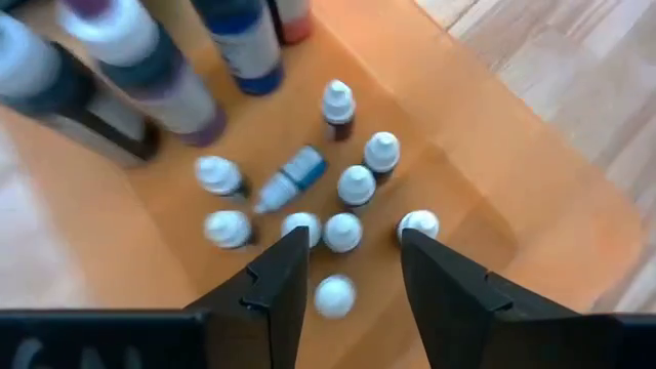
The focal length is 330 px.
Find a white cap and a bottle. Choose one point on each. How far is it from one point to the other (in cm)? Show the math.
White cap: at (335, 288), depth ≈ 15.2 cm
Bottle: at (51, 90), depth ≈ 13.5 cm
Difference in the image plane ≈ 14.5 cm
Depth difference = 15.2 - 13.5 = 1.7 cm
Distance = √(difference in the image plane² + depth difference²) = √(14.5² + 1.7²) = 14.6 cm
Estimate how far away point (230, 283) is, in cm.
6.7
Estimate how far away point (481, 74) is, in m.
0.219
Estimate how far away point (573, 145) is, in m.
0.204
